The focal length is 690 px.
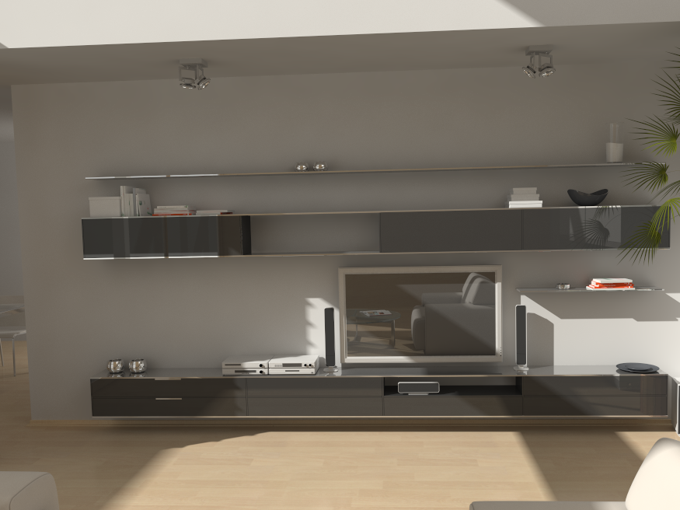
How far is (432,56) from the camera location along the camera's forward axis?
471 cm

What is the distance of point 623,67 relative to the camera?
16.5ft

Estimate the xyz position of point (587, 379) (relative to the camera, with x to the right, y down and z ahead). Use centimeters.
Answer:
(177, 89, 488)

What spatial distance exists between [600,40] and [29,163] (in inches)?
168

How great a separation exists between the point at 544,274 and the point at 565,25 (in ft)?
6.24

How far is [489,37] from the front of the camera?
4229 mm

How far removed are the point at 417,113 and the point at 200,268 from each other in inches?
80.6

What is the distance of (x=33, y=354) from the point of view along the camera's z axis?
5.56m

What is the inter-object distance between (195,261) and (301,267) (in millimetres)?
836

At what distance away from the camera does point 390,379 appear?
17.4 ft

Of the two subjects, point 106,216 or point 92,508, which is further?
point 106,216

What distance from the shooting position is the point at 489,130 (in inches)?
202

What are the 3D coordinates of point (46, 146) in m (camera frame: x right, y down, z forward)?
(-2.29, -0.84, 5.45)

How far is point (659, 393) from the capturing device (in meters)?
4.84

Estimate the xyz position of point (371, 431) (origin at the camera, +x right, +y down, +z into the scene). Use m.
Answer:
(0.24, 1.34, 5.18)

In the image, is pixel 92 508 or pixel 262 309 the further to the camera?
pixel 262 309

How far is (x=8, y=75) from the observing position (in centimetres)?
507

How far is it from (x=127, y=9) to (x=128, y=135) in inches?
52.9

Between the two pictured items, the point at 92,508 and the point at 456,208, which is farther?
the point at 456,208

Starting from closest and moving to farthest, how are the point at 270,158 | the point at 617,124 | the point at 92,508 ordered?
1. the point at 92,508
2. the point at 617,124
3. the point at 270,158

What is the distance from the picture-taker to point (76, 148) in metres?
5.43

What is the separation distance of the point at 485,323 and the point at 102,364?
119 inches

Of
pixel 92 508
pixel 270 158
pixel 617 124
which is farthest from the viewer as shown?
pixel 270 158
